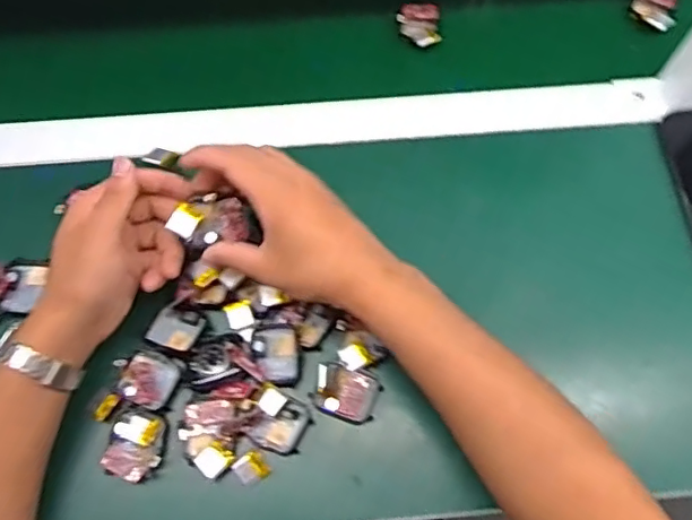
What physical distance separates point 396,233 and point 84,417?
0.336 meters

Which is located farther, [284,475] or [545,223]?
[545,223]

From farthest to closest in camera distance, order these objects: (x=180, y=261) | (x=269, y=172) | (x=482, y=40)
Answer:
1. (x=482, y=40)
2. (x=180, y=261)
3. (x=269, y=172)

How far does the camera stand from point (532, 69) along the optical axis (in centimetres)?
58.3

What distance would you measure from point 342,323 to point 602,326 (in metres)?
0.288

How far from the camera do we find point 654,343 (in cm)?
58.8

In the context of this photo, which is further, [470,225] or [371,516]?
[470,225]

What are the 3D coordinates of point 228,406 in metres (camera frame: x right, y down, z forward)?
(-0.083, 0.103, 0.453)

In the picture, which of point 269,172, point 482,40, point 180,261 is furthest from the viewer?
point 482,40

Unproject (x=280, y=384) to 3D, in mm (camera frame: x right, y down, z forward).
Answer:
(-47, 90, 460)

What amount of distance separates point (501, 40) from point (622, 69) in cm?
11.2

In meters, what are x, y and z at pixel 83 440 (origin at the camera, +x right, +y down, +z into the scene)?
(-0.183, 0.126, 0.447)

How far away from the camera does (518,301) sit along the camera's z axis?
64.1 cm

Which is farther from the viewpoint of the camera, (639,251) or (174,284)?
(639,251)

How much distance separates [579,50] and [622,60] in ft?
0.128

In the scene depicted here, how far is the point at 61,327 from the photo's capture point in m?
0.408

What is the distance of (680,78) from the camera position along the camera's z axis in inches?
20.69

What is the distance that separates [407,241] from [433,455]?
0.256 m

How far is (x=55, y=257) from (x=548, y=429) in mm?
325

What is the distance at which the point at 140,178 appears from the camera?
43.8 cm

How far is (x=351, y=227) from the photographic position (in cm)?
40.8

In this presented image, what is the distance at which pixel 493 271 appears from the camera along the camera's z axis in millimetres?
645

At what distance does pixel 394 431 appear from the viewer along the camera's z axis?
45.4 centimetres
